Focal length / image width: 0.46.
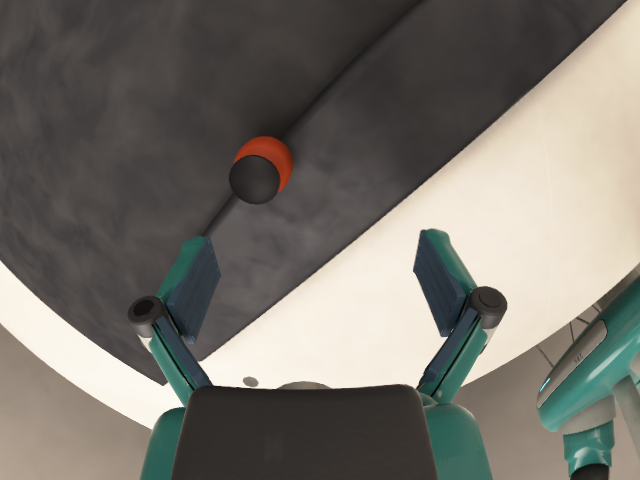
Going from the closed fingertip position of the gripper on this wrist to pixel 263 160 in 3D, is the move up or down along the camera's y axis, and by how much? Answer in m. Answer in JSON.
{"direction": "up", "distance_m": 0.043}

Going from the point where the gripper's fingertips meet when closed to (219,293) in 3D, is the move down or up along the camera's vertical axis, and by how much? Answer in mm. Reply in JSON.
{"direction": "down", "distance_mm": 36}

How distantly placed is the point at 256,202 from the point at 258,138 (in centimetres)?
3.6

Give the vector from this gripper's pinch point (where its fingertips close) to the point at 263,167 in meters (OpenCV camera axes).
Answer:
(-0.024, -0.040, -0.004)

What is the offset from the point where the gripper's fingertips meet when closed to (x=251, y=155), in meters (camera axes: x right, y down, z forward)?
(-0.030, -0.046, -0.004)

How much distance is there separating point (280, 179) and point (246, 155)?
0.86 inches

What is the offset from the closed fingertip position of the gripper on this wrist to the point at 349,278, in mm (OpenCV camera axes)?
(26, 25, 97)

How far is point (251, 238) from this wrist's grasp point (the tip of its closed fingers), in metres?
0.069

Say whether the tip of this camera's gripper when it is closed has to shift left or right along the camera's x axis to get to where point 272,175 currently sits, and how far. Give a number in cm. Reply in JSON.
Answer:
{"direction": "left", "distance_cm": 2.0}

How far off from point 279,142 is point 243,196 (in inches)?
1.42

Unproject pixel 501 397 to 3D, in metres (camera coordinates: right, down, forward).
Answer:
(1.099, 0.954, 1.364)

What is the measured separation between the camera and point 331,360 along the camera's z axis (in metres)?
0.303

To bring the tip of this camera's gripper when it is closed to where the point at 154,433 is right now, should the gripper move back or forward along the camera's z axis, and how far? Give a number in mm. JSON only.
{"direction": "back", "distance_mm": 92}

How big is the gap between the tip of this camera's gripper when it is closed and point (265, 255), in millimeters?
71

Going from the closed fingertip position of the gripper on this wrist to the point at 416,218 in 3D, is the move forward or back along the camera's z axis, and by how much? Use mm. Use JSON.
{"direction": "forward", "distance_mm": 63}

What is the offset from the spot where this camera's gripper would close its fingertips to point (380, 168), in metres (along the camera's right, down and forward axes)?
(0.036, -0.046, 0.022)

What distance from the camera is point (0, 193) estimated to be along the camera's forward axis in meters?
0.194

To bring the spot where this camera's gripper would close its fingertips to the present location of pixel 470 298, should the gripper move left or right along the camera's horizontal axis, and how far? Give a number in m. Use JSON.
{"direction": "right", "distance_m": 0.054}

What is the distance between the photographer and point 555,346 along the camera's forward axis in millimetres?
1269

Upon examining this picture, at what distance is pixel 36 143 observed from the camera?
0.538 feet
